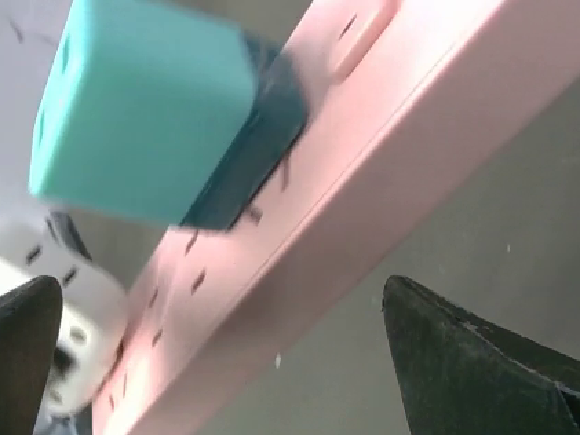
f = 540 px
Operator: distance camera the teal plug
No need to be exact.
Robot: About 97 mm.
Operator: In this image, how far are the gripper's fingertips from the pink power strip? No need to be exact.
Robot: About 89 mm.
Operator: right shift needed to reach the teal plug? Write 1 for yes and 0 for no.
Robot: 0
